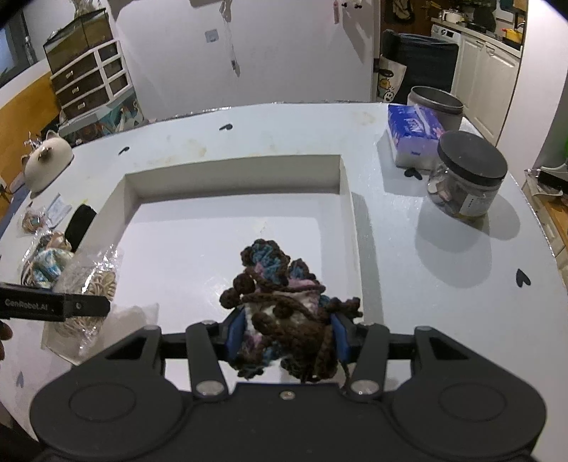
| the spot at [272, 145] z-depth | 0.416 metres. |
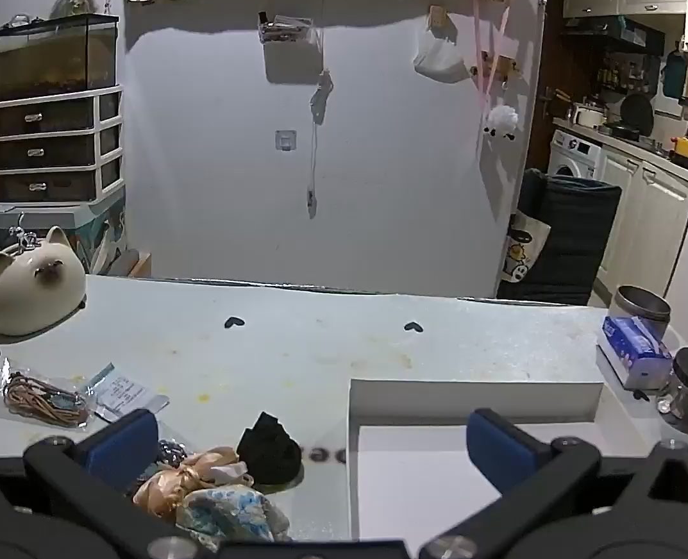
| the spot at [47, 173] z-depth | 1.028 metres. |
